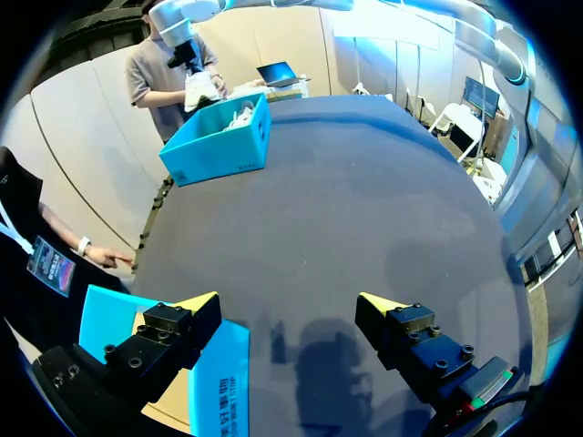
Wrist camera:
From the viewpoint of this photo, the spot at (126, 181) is 50 inches away.
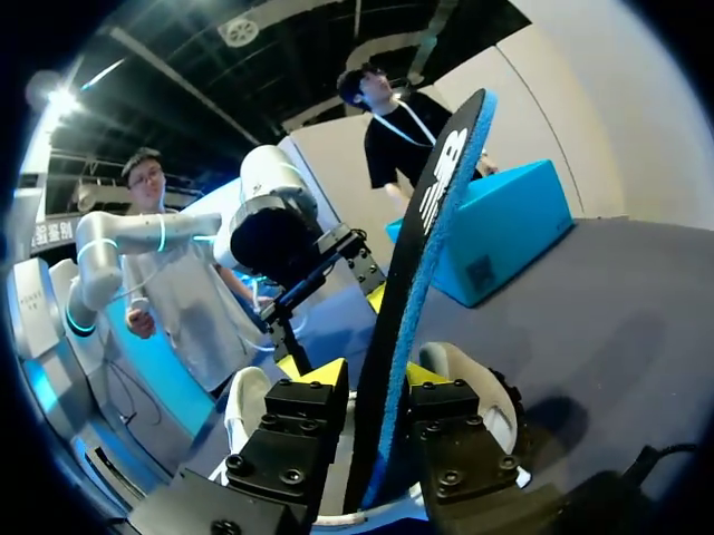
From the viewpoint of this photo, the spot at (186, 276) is 24 inches away.
